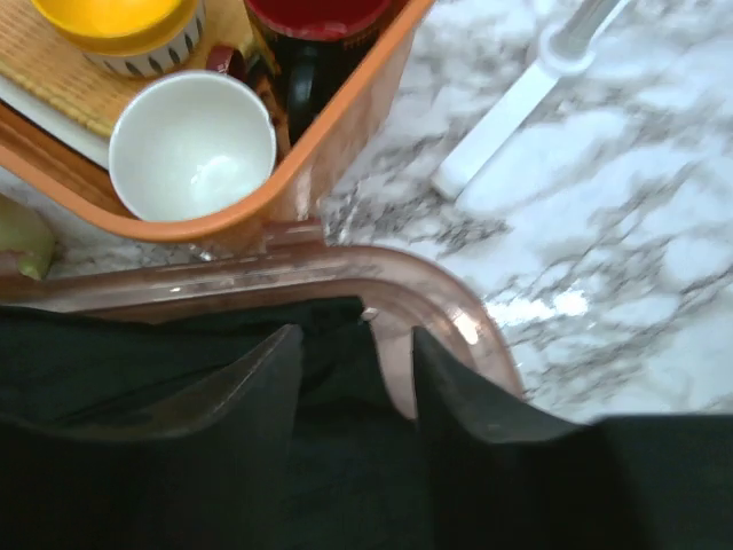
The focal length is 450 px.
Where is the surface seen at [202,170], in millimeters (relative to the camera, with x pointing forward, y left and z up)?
(351, 132, 87)

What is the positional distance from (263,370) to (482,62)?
1.409 feet

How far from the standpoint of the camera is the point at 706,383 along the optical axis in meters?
0.388

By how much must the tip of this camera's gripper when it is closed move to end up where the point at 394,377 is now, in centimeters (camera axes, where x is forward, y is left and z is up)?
(22.3, -2.7, -6.2)

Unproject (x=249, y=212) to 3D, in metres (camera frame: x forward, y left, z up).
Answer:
(0.218, 0.059, 0.033)

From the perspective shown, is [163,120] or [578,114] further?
[578,114]

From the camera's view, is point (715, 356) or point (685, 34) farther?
point (685, 34)

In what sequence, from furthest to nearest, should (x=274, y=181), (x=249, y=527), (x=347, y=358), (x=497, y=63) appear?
(x=497, y=63) → (x=347, y=358) → (x=274, y=181) → (x=249, y=527)

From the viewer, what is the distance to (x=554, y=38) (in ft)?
1.325

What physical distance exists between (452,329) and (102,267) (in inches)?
11.40

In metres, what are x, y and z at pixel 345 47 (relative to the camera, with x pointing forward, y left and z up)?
(0.281, 0.015, 0.146)

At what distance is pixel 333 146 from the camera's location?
280mm

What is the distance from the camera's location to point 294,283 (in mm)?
294

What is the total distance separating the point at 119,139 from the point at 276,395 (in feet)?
0.848

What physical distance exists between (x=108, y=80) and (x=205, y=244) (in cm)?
18.9

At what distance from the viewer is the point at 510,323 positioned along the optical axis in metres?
0.388

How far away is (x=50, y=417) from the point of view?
10.13 inches

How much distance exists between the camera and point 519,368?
0.381 meters

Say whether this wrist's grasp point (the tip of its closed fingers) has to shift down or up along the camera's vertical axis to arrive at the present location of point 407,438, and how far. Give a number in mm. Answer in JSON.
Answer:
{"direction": "down", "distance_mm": 88}

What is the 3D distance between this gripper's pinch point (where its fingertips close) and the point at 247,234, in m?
0.136

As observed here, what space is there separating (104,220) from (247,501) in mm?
175

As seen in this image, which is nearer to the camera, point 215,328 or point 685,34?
point 215,328

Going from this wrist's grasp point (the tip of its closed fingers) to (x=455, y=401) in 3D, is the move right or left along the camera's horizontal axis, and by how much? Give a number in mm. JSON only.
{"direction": "right", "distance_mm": 22}

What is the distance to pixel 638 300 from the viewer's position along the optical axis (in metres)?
0.398

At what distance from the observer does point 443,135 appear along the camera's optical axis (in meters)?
0.417

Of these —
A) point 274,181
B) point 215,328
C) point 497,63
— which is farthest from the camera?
point 497,63

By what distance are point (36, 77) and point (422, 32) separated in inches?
13.23
